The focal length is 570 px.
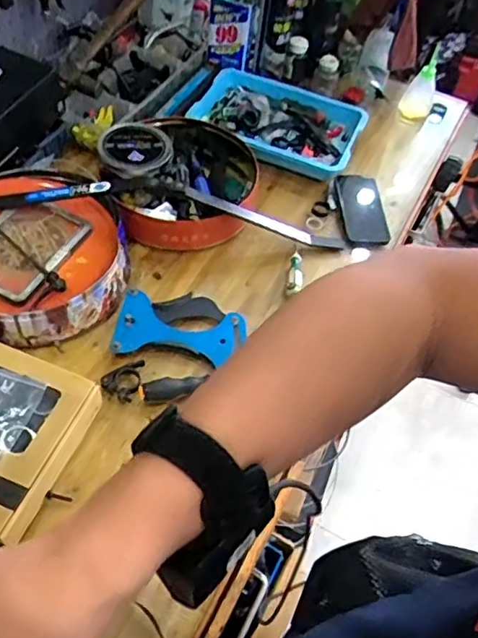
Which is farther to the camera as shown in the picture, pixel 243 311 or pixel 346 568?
pixel 243 311

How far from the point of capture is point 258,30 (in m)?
1.226

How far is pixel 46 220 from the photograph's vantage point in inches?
34.78

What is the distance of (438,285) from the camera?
11.52 inches

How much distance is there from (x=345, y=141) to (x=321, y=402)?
1.048 meters

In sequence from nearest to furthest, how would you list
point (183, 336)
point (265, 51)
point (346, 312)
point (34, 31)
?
point (346, 312)
point (183, 336)
point (34, 31)
point (265, 51)

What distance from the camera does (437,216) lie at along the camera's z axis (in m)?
2.294

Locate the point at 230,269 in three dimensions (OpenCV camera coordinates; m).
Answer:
(-0.015, -0.083, 0.982)

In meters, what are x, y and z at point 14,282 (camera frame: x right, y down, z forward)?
(-0.315, -0.051, 0.797)

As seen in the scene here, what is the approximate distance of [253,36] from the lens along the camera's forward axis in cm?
123.7

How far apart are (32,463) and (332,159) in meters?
0.826

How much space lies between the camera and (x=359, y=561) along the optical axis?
0.459 metres

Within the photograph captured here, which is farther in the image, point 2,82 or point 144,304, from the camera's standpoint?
point 2,82

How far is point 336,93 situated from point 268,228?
20.72 inches

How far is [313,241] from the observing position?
1.025 m

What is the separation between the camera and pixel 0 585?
0.689ft

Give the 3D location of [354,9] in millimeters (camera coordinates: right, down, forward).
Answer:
(253, -682, 1329)

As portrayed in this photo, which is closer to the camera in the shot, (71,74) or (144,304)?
(144,304)

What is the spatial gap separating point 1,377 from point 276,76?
2.973ft

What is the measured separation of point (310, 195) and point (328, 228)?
111 millimetres

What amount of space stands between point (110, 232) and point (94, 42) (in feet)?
1.748

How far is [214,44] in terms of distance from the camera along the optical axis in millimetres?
1237

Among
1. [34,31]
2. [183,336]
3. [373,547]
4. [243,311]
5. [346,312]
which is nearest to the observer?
[346,312]
